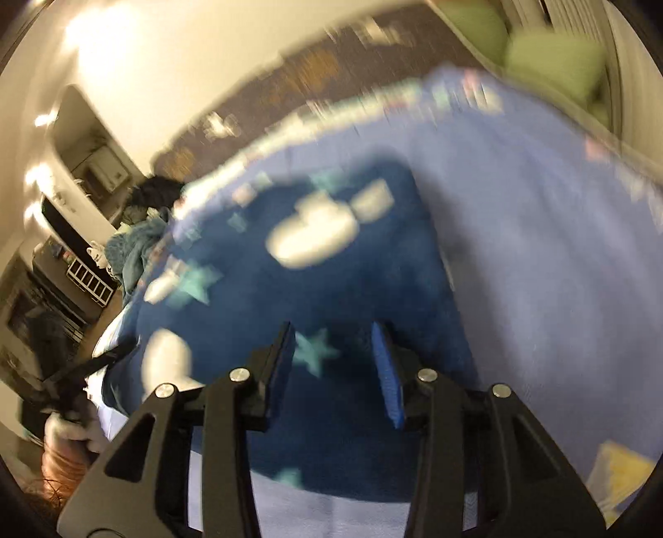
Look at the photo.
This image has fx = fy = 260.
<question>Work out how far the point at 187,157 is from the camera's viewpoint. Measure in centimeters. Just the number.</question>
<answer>126.5</answer>
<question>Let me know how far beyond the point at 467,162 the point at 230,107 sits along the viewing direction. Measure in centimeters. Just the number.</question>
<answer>89.4</answer>
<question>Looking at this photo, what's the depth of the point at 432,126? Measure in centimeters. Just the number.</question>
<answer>33.2</answer>
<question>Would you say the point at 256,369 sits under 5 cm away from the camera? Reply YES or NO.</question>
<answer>NO.</answer>
